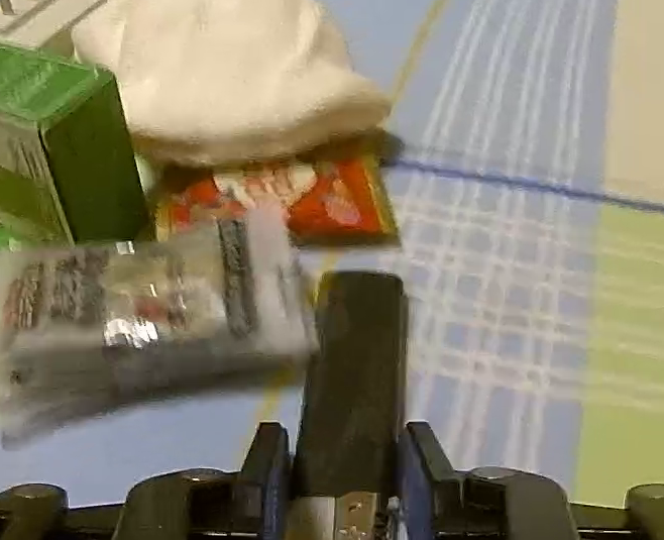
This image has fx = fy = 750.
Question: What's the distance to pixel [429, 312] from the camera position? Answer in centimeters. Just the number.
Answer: 19.9

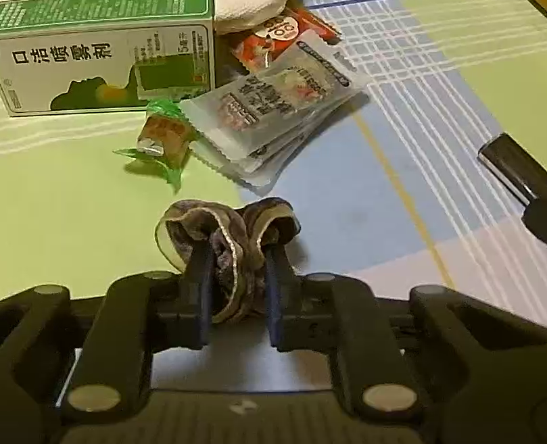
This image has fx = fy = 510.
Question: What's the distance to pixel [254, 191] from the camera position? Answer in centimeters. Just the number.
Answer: 22.1

